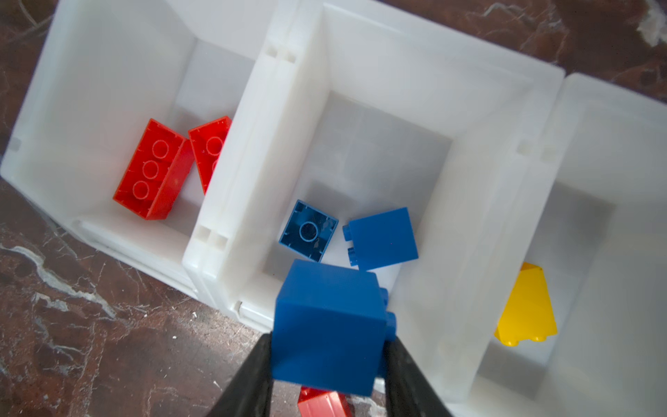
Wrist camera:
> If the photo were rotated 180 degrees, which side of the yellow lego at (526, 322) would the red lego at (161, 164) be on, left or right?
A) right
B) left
A
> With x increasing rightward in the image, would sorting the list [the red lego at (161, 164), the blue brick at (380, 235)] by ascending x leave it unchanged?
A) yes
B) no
A
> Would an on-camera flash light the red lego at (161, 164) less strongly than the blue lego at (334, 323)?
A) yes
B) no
A
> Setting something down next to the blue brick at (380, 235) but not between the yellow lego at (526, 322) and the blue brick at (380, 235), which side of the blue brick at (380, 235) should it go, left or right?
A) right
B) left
B
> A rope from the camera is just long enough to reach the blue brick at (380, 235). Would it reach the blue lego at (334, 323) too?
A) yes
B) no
A
